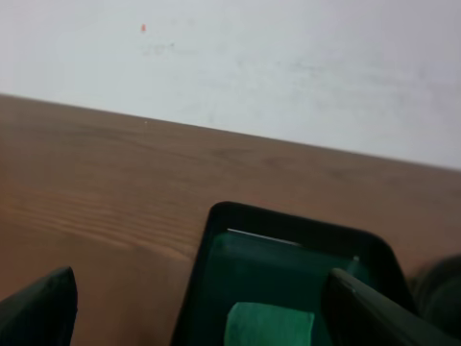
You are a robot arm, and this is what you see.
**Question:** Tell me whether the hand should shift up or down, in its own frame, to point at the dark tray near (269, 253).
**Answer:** down

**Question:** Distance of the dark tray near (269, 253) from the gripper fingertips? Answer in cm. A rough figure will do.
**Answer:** 26cm

